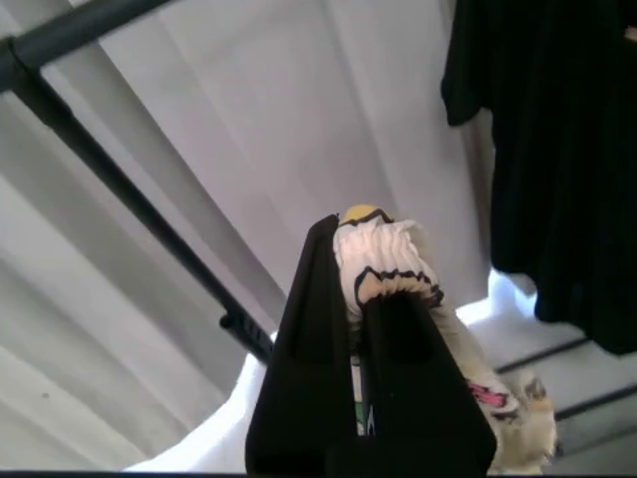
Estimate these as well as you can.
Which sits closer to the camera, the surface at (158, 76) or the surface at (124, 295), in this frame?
The surface at (158, 76)
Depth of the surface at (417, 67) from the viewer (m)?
0.702 m
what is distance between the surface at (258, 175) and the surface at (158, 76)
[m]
0.238 m
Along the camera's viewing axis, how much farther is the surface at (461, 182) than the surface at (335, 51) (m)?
0.212 m
